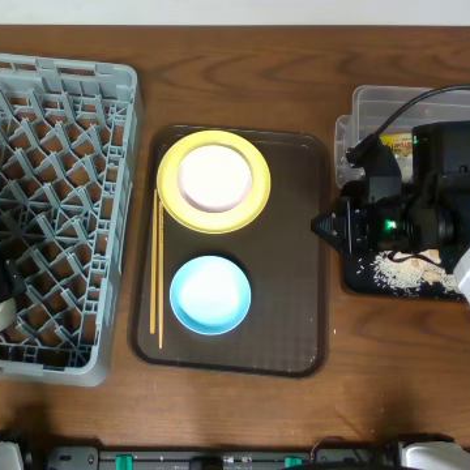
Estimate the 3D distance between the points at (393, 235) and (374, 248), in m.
0.042
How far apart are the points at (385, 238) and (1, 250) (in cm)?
45.2
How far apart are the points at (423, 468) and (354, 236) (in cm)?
25.5
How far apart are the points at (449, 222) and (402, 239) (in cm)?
11.1
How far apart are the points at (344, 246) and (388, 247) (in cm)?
4.8
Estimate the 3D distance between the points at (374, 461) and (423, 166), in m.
0.370
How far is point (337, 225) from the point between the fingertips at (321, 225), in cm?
1.9
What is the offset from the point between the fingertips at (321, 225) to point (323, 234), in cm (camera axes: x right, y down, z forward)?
-0.6, 1.2, -3.0
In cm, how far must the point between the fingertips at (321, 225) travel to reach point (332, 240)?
5.7
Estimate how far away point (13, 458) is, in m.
0.666
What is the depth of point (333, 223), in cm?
76.9
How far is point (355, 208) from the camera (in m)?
0.663
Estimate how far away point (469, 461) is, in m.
0.587
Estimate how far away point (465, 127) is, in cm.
56.7
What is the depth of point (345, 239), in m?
0.666
